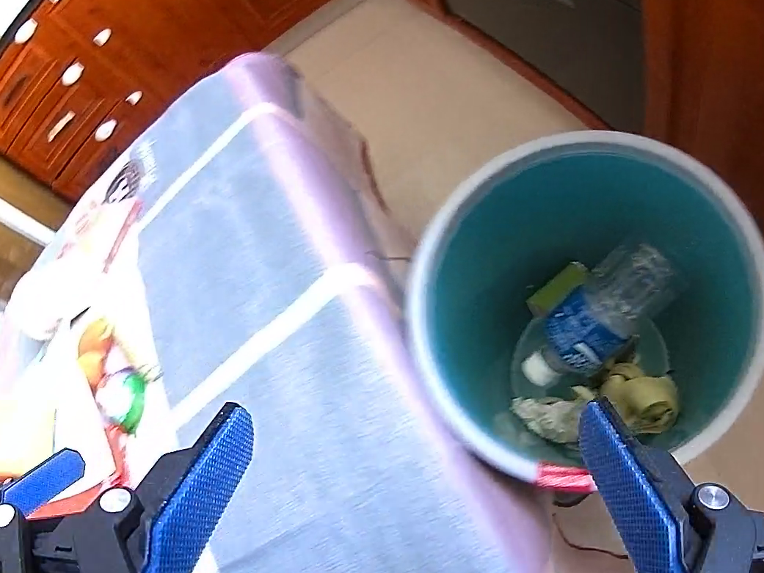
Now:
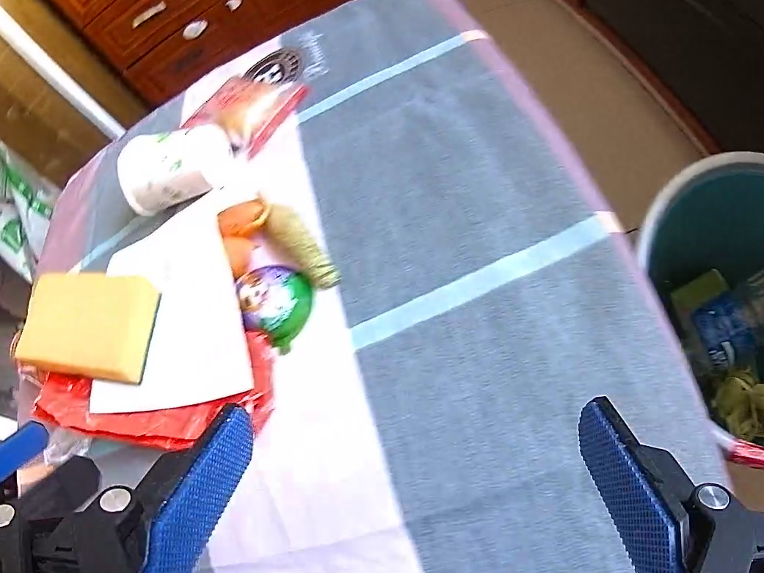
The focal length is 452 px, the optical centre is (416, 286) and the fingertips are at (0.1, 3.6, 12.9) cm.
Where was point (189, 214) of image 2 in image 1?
[57, 340]
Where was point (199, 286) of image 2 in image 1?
[70, 398]
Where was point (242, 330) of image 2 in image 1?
[103, 427]
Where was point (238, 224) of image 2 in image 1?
[94, 340]
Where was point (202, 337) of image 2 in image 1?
[80, 436]
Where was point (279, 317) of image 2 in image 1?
[124, 412]
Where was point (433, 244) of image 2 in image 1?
[213, 331]
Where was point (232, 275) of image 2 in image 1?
[89, 386]
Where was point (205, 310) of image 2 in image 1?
[78, 415]
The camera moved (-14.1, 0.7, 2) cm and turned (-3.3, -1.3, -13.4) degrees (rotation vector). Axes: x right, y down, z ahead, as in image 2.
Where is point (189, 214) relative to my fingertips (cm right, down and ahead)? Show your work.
Same point in image 1: (57, 340)
Lens distortion: too large to triangulate
Depth by eye ~ 27.7 cm
Right of the camera ~ -15.4 cm
Down from the camera ~ -4.9 cm
Offset = (right, down, depth) - fingertips = (-15.4, -4.9, 27.7) - (0.1, 3.6, 12.9) = (-15.5, -8.5, 14.8) cm
Is that point where the fingertips would close? no
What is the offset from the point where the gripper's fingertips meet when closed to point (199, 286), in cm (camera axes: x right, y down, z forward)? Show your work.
Same point in image 1: (70, 398)
Lens distortion: too large to triangulate
Depth by eye ~ 26.6 cm
Right of the camera ~ -13.9 cm
Down from the camera ~ 0.0 cm
Offset = (right, down, depth) - fingertips = (-13.9, 0.0, 26.6) - (0.1, 3.6, 12.9) = (-14.0, -3.6, 13.7) cm
Is that point where the fingertips would close? no
